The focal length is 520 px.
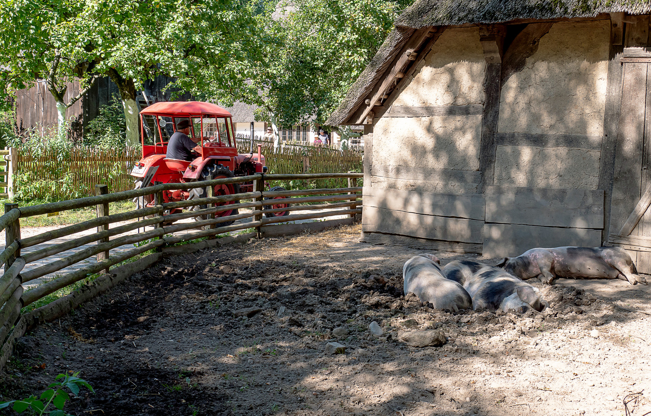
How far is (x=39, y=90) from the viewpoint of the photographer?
67.5ft

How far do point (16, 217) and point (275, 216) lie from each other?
6.13 meters

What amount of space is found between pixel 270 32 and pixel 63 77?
9105mm

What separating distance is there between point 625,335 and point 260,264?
14.6 ft

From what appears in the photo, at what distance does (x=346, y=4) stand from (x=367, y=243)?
11586 mm

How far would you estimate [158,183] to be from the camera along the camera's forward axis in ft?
33.3

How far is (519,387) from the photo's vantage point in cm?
372

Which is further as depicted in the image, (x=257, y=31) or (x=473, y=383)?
(x=257, y=31)

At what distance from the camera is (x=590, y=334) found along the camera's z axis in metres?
4.72

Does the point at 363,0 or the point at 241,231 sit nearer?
the point at 241,231

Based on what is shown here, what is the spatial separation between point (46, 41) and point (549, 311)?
14.4 meters

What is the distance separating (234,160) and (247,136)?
1070 inches

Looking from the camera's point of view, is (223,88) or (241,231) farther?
(223,88)

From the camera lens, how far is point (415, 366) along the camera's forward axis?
406 centimetres

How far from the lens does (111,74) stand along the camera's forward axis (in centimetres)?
1591

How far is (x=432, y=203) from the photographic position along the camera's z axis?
8.58m

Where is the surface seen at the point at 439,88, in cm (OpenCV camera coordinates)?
(186, -194, 843)

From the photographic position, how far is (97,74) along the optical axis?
18203 mm

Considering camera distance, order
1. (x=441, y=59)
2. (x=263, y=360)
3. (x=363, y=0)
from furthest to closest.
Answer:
1. (x=363, y=0)
2. (x=441, y=59)
3. (x=263, y=360)

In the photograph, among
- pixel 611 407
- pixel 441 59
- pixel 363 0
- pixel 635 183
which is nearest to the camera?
pixel 611 407

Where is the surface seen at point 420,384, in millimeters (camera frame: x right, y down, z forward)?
(688, 1283, 3768)

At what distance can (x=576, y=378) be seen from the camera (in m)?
3.85

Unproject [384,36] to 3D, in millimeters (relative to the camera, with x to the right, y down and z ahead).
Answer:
(2088, -6094, 18375)
